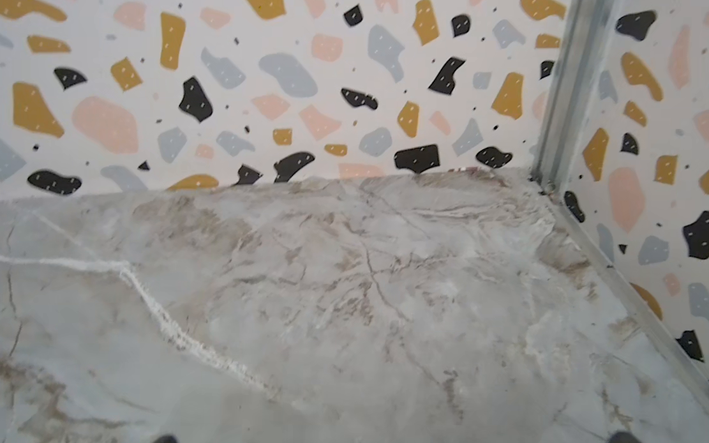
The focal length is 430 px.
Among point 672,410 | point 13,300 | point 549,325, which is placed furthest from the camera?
point 13,300

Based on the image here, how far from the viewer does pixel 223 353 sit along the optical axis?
0.316 meters

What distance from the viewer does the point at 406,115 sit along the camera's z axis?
1.614 feet

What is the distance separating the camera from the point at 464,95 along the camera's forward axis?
484 millimetres

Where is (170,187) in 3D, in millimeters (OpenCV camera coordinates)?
(-205, -37, 509)

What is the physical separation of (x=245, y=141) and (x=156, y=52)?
0.114 meters

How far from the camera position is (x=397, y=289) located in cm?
36.0

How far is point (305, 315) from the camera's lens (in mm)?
340

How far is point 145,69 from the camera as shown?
443 mm

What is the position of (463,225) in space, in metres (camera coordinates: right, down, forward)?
(0.111, 0.004, 0.424)

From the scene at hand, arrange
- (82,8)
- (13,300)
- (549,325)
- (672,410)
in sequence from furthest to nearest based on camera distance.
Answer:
(82,8) → (13,300) → (549,325) → (672,410)

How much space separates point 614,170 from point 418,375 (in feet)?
1.030

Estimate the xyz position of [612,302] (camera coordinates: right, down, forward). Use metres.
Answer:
(0.217, 0.064, 0.341)

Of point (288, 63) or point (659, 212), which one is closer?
point (659, 212)

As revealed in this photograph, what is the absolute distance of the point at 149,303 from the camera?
0.354m

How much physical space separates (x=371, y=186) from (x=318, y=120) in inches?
3.59

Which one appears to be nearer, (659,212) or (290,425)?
(290,425)

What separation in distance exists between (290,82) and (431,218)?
200 millimetres

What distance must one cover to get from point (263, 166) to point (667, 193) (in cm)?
41.9

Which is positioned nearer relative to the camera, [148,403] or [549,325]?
[148,403]

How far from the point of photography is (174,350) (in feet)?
1.045

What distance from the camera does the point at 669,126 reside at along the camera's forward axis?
0.363 m

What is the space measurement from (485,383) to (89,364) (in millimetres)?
269
